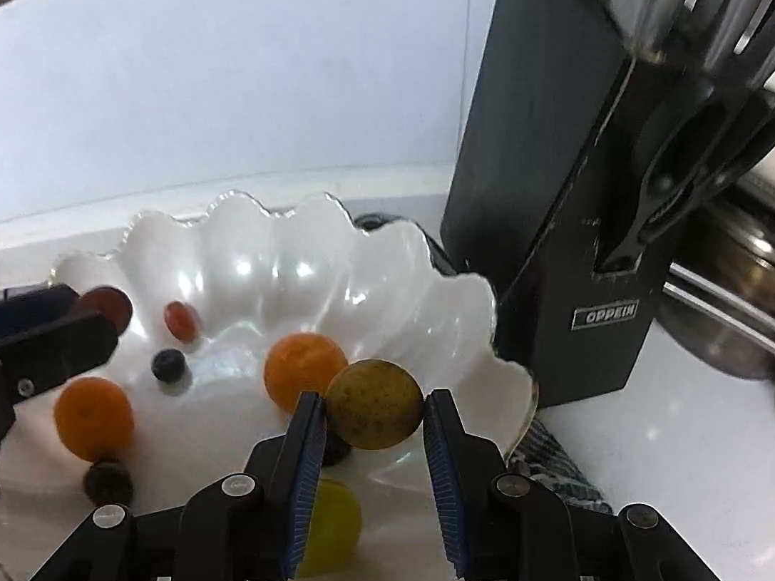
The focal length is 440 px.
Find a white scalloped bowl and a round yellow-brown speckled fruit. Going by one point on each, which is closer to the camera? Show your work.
White scalloped bowl: at (254, 264), depth ≈ 27.7 cm
Round yellow-brown speckled fruit: at (376, 403), depth ≈ 11.2 cm
Depths: 11.2 < 27.7
Closer: round yellow-brown speckled fruit
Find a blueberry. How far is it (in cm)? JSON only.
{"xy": [169, 364], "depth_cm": 23.6}
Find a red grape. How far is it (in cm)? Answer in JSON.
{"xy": [180, 321], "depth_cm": 26.1}
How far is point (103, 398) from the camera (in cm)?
18.7
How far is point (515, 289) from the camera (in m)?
0.20
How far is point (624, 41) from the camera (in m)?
0.10
